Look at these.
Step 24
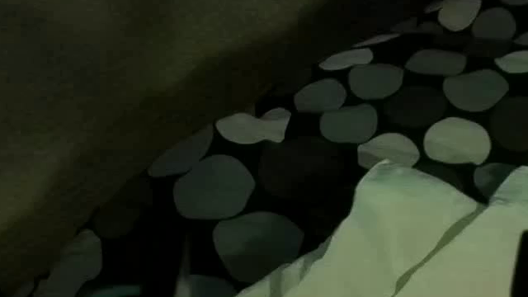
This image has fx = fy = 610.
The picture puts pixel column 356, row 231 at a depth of 45.1 cm.
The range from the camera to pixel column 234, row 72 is 118.7 cm.
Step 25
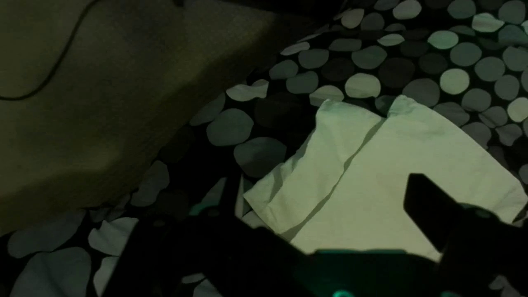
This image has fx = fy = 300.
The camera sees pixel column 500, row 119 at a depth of 46.1 cm.
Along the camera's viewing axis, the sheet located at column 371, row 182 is 40.9 cm out.
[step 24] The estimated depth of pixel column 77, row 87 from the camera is 114.9 cm.
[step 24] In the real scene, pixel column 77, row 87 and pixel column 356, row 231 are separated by 83.6 cm, point to point.
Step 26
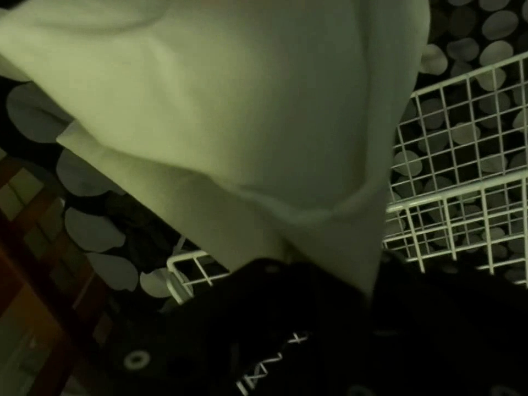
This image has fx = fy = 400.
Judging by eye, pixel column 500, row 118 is 61.7 cm from the camera.
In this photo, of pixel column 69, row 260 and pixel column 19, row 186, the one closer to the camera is pixel column 19, row 186.
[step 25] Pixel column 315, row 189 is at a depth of 39.2 cm.
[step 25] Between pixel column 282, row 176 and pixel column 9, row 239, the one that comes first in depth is pixel column 282, row 176.
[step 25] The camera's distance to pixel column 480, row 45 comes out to 46.6 cm.
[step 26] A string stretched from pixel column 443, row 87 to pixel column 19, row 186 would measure 77.4 cm.
